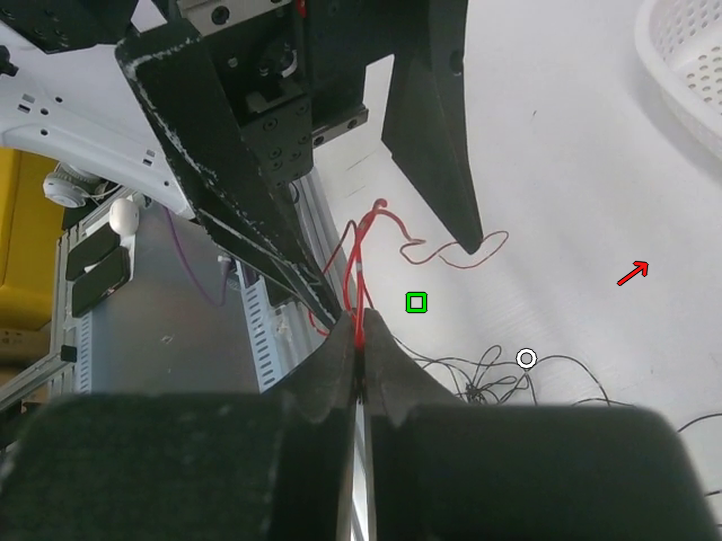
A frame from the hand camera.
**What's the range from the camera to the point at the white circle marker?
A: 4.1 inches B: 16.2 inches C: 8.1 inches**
B

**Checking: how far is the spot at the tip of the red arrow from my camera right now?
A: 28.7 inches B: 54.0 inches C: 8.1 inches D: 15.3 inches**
D

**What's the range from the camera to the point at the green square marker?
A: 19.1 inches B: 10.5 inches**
A

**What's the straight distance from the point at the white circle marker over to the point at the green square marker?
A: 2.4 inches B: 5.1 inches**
B

